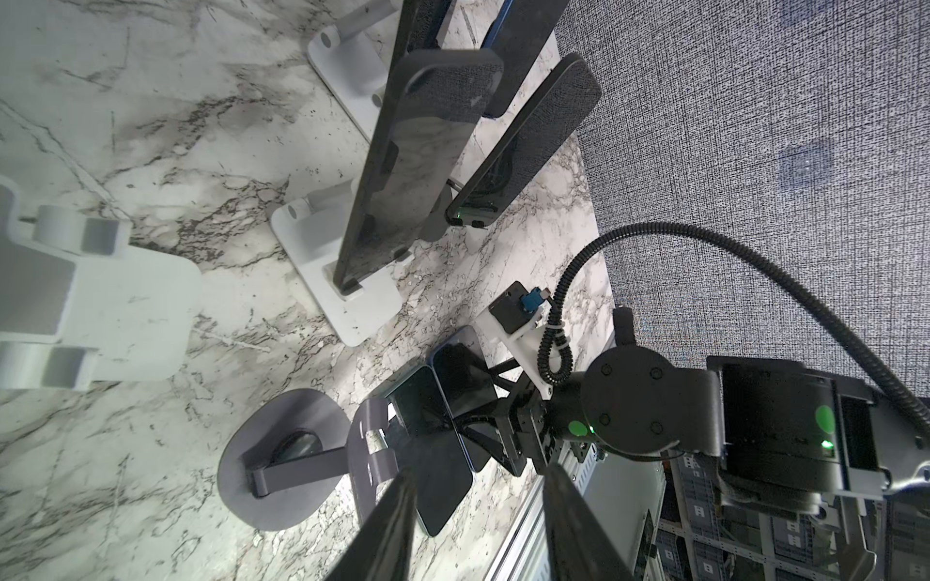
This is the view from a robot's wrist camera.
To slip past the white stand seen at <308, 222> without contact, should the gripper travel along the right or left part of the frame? right
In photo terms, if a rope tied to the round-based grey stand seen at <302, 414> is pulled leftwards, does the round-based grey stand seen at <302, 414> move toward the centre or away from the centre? away from the centre
